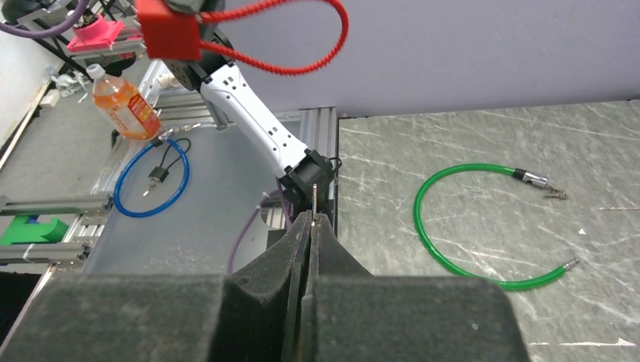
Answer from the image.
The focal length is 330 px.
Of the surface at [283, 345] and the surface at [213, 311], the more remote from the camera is the surface at [283, 345].
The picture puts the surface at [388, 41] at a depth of 680 mm.
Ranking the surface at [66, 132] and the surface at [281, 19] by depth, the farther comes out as the surface at [66, 132].
